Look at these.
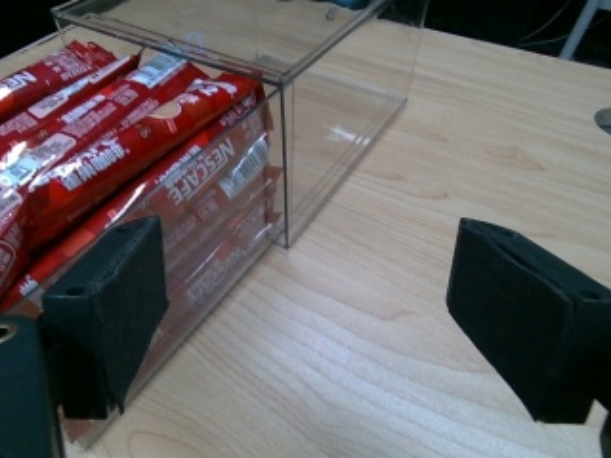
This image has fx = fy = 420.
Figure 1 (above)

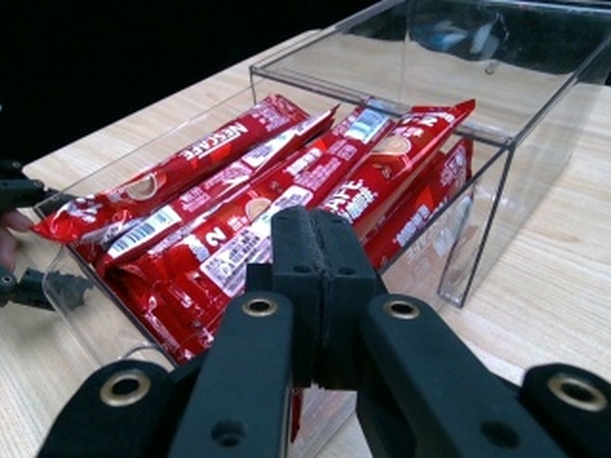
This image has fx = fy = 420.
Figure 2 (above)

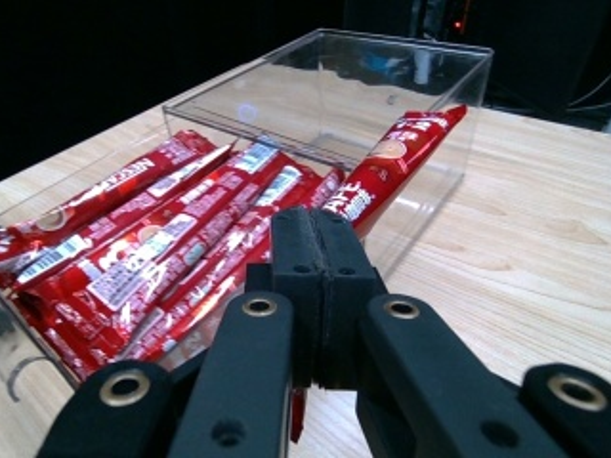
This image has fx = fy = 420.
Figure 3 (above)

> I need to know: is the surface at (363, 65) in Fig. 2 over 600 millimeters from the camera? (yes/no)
No.
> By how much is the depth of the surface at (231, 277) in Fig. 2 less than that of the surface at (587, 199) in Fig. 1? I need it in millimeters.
149
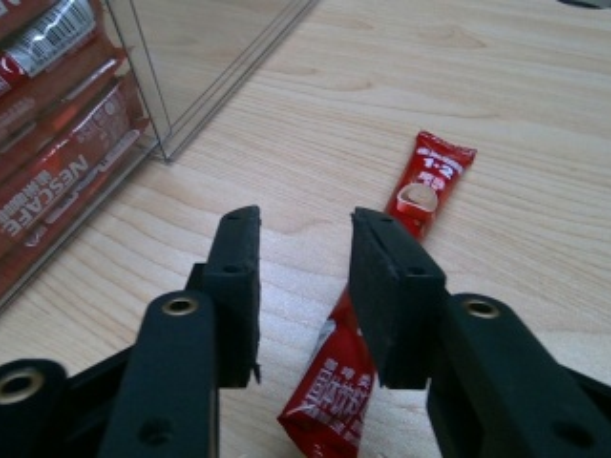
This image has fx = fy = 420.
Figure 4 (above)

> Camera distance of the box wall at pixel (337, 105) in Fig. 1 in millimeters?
228
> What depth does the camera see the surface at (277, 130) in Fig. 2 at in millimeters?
222
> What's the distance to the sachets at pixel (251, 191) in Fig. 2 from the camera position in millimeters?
170
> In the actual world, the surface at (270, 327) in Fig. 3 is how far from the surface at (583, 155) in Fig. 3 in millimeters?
435
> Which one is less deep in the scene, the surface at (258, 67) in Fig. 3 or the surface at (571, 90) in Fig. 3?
surface at (258, 67) in Fig. 3
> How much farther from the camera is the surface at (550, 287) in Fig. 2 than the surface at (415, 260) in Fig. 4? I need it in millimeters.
178
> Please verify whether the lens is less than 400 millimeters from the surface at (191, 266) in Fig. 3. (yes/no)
Yes.
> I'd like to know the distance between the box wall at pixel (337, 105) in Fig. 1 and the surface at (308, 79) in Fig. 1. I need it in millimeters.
43
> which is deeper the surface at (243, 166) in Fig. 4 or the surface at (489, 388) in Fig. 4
surface at (243, 166) in Fig. 4
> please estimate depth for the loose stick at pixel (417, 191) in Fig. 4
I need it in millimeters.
169
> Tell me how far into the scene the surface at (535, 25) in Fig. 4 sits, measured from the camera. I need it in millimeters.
261
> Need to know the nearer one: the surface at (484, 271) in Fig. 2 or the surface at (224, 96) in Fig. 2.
surface at (484, 271) in Fig. 2
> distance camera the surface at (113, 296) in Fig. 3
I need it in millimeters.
155
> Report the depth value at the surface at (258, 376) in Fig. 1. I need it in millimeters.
199
